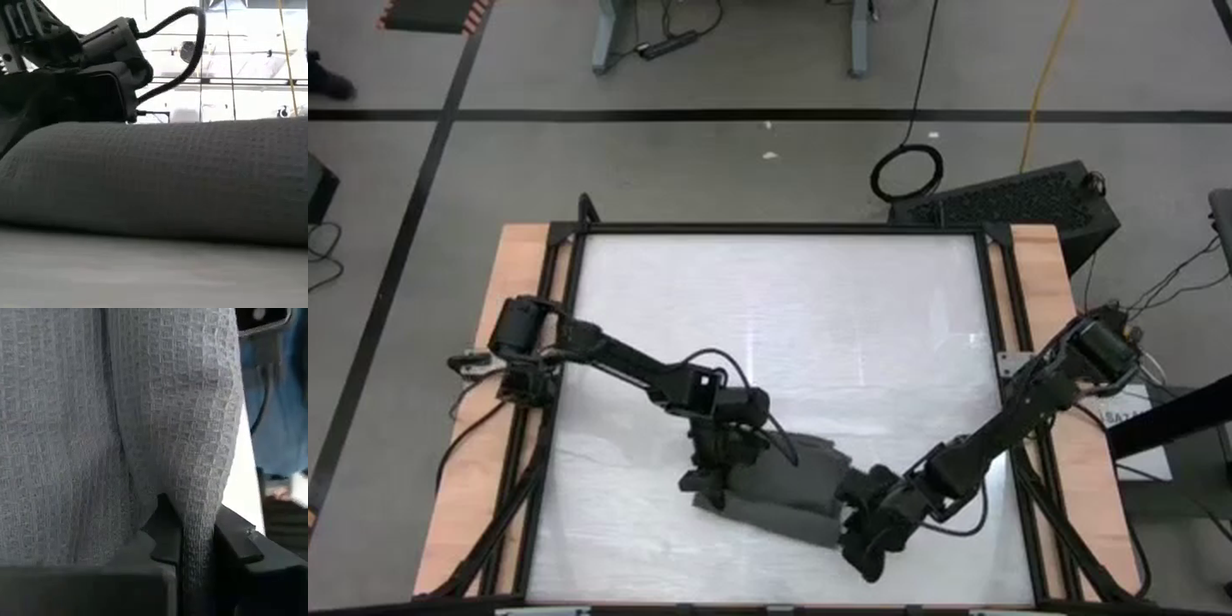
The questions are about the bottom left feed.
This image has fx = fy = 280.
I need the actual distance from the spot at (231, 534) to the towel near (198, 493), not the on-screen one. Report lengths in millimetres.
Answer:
I'd say 16 mm.
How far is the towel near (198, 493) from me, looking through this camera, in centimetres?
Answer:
About 8.3 cm from the camera.
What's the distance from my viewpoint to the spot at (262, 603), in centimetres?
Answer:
The depth is 4.9 cm.
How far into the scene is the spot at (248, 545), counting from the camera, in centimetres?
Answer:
Looks like 6.6 cm.
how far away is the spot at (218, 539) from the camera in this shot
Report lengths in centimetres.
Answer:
7.4 cm or so.
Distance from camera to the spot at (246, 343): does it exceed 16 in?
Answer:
no
